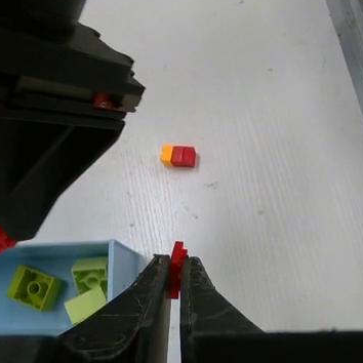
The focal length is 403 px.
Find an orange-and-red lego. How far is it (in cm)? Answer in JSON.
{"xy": [179, 156], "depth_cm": 38.6}
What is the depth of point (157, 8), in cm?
44.5
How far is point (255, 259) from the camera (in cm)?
36.7
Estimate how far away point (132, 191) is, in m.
0.399
